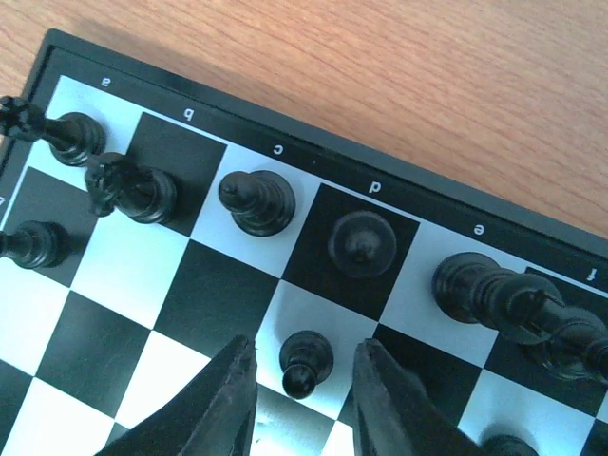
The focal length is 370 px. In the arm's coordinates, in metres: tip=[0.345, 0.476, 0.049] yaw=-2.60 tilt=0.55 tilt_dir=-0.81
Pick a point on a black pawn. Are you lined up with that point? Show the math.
Black pawn: at (306, 364)
Going straight down, the gripper lands at: (313, 345)
Offset right in the image ≈ -0.002 m
Offset up in the image ≈ -0.005 m
Image right, in the arm's axes = (cos(yaw), sin(yaw)) = (cos(-2.60), sin(-2.60)) = (-0.857, -0.516)
Image up, in the arm's axes = (-sin(yaw), cos(yaw)) = (0.516, -0.857)
Move = offset right × image right + offset up × image up = -0.002 × (-0.857, -0.516) + (-0.005) × (0.516, -0.857) = (-0.001, 0.005) m
Goal = tip + move = (0.345, 0.476) + (-0.001, 0.005) = (0.344, 0.481) m
Distance to move = √((-0.001)² + 0.005²) = 0.005 m
Lined up (within 0.02 m)? 0.005 < 0.02, so yes
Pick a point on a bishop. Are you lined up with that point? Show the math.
Bishop: at (256, 201)
Going straight down, the gripper lands at: (313, 345)
Offset right in the image ≈ -0.010 m
Offset up in the image ≈ 0.038 m
Image right, in the arm's axes = (cos(yaw), sin(yaw)) = (cos(-2.60), sin(-2.60)) = (-0.857, -0.516)
Image up, in the arm's axes = (-sin(yaw), cos(yaw)) = (0.516, -0.857)
Move = offset right × image right + offset up × image up = -0.010 × (-0.857, -0.516) + 0.038 × (0.516, -0.857) = (0.028, -0.027) m
Goal = tip + move = (0.345, 0.476) + (0.028, -0.027) = (0.373, 0.449) m
Distance to move = √(0.028² + (-0.027)²) = 0.039 m
Lined up (within 0.02 m)? 0.039 ≥ 0.02, so no
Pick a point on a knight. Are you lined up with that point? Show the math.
Knight: at (133, 190)
Going straight down, the gripper lands at: (313, 345)
Offset right in the image ≈ -0.047 m
Offset up in the image ≈ 0.042 m
Image right, in the arm's axes = (cos(yaw), sin(yaw)) = (cos(-2.60), sin(-2.60)) = (-0.857, -0.516)
Image up, in the arm's axes = (-sin(yaw), cos(yaw)) = (0.516, -0.857)
Move = offset right × image right + offset up × image up = -0.047 × (-0.857, -0.516) + 0.042 × (0.516, -0.857) = (0.062, -0.012) m
Goal = tip + move = (0.345, 0.476) + (0.062, -0.012) = (0.407, 0.464) m
Distance to move = √(0.062² + (-0.012)²) = 0.063 m
Lined up (within 0.02 m)? 0.063 ≥ 0.02, so no
